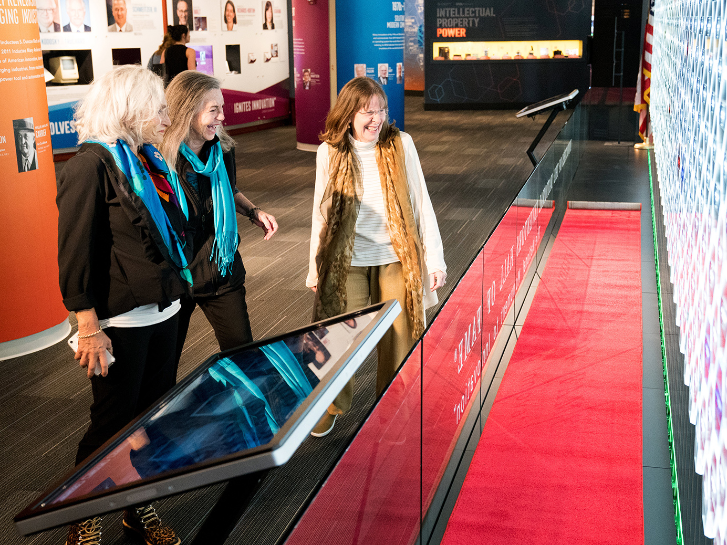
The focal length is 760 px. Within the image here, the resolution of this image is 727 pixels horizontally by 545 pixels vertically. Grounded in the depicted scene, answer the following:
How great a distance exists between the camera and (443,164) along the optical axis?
35.5 ft

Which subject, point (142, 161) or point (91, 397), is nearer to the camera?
point (142, 161)

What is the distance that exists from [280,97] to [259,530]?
44.2 ft

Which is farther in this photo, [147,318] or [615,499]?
[615,499]

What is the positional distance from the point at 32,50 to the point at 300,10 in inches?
313

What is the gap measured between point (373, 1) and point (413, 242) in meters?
8.64

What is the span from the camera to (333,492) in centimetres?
153

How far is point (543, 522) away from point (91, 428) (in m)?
1.58

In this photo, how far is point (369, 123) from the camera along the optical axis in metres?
2.91

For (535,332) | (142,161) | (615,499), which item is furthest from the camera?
(535,332)

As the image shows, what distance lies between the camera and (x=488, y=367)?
12.6 feet

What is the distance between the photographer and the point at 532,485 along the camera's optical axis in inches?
116

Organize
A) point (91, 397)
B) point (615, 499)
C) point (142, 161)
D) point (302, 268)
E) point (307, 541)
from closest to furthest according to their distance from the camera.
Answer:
point (307, 541) → point (142, 161) → point (615, 499) → point (91, 397) → point (302, 268)

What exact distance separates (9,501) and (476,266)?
2054 mm

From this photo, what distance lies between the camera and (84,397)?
12.4ft

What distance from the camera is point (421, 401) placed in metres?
2.27

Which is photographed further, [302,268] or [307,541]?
[302,268]

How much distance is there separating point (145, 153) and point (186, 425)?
118 cm

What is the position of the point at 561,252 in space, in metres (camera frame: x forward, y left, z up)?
(6.56, -1.70, 0.17)

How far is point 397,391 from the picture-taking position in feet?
6.49

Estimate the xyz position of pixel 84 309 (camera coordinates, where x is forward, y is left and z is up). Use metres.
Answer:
(2.19, 0.81, -0.11)

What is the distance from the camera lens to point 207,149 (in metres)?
2.72

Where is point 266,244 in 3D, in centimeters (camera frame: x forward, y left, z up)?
(682, 88, 25)
